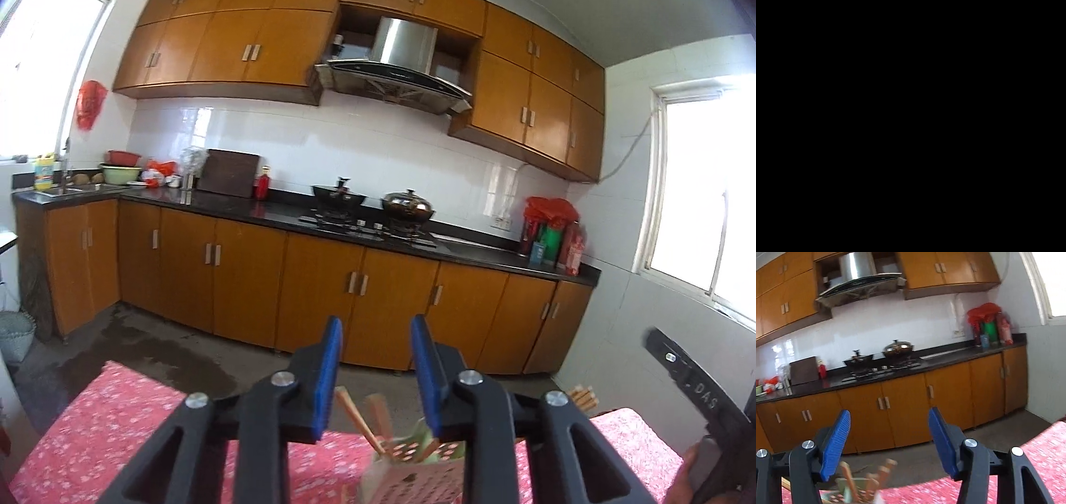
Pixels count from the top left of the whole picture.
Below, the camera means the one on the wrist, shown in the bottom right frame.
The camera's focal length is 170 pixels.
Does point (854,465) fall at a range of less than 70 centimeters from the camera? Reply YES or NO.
NO
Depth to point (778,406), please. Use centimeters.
132.3 centimeters
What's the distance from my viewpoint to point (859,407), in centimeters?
141.8 centimeters
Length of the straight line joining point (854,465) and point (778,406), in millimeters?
1000 millimeters
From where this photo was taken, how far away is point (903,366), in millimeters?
1586 millimeters
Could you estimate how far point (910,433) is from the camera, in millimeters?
1527 millimeters
